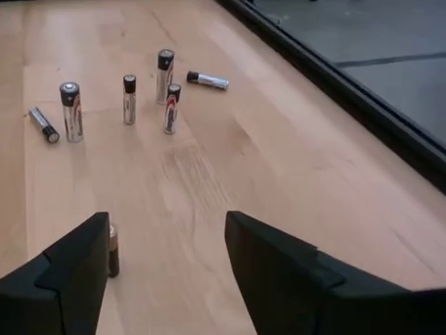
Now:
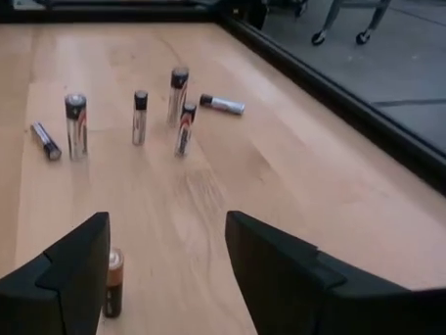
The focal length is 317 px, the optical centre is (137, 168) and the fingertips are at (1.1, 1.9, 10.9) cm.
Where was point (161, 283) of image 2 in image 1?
[152, 248]
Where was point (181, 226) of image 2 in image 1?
[169, 199]
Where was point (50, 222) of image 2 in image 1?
[54, 201]
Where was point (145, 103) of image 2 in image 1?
[133, 85]
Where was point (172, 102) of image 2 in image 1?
[159, 82]
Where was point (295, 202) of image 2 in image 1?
[272, 173]
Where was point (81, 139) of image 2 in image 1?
[77, 123]
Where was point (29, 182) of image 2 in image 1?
[32, 165]
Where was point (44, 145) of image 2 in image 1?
[42, 129]
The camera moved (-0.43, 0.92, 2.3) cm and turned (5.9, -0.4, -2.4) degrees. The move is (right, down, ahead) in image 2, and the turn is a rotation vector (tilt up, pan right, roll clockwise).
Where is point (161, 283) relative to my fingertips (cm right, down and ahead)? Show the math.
Match in image 1: (152, 248)
Lens distortion: small
Without the rotation = (152, 248) rotated by (-5.9, 0.4, 2.4) degrees = (151, 284)
Parallax in x = 151 - 161 = -10 px
Pixels from centre = 151 - 137 = 14 px
Depth = (focal length * move right - pixels from centre * move ahead) / parallax = (317 * (-0.43) - 14 * 2.3) / (-10) = (-136.31 - 32.2) / (-10) = -168.51 / (-10) = 16.9 cm
Right of the camera = (x - centre x) * depth / focal length = (161 - 137) * 16.9 / 317 = 1.3 cm
Down from the camera = (y - centre y) * depth / focal length = (283 - 168) * 16.9 / 317 = 6.1 cm
Offset = (right, down, depth) - fingertips = (1.3, 6.1, 16.9) - (1.1, 1.9, 10.9) = (0.2, 4.2, 6.0) cm
Between the fingers? no
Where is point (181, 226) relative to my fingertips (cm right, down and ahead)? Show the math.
Match in image 1: (169, 199)
Lens distortion: small
Without the rotation = (169, 199) rotated by (-5.9, 0.4, 2.4) degrees = (170, 234)
Parallax in x = 170 - 181 = -11 px
Pixels from centre = 170 - 137 = 33 px
Depth = (focal length * move right - pixels from centre * move ahead) / parallax = (317 * (-0.43) - 33 * 2.3) / (-11) = (-136.31 - 75.9) / (-11) = -212.21 / (-11) = 19.3 cm
Right of the camera = (x - centre x) * depth / focal length = (181 - 137) * 19.3 / 317 = 2.7 cm
Down from the camera = (y - centre y) * depth / focal length = (226 - 168) * 19.3 / 317 = 3.5 cm
Offset = (right, down, depth) - fingertips = (2.7, 3.5, 19.3) - (1.1, 1.9, 10.9) = (1.6, 1.6, 8.4) cm
Between the fingers? no
